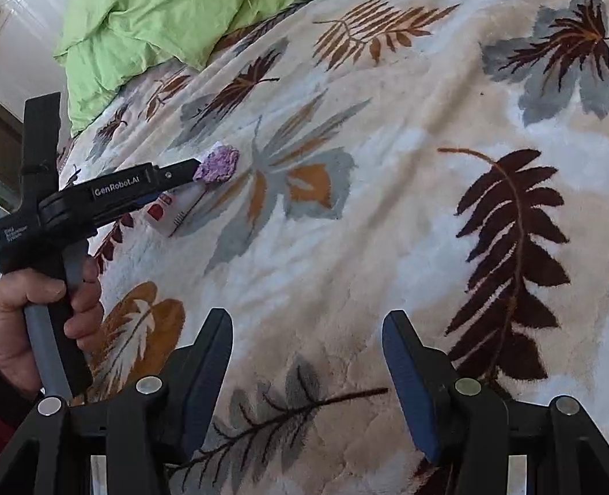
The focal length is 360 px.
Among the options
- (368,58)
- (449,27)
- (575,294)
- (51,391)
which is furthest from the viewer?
(368,58)

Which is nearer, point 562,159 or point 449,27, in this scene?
point 562,159

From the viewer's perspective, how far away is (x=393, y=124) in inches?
8.80

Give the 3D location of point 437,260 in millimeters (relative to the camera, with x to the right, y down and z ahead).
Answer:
(64, 7, 163)

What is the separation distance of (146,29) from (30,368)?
0.526 metres

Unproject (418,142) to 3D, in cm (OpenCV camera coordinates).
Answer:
(6.9, -6.3, 20.0)

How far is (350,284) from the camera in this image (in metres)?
0.182

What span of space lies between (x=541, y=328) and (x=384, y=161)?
0.443ft

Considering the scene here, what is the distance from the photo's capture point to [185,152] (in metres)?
0.358

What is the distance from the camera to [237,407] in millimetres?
177

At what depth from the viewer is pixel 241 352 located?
0.196 metres

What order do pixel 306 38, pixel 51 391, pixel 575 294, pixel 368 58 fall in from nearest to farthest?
pixel 575 294
pixel 51 391
pixel 368 58
pixel 306 38

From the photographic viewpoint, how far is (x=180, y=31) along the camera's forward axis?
0.451 meters

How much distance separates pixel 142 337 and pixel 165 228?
10.2 cm

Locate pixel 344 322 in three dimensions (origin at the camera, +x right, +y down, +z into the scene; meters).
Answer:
(0.020, 0.038, 0.172)

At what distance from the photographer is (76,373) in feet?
0.646

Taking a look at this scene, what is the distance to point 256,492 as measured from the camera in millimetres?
148

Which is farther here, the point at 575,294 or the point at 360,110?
the point at 360,110

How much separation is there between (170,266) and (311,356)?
0.157m

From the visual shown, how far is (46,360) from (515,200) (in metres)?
0.297

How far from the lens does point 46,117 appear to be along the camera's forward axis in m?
0.184

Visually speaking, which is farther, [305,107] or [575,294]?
[305,107]

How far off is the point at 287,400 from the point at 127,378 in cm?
14.3
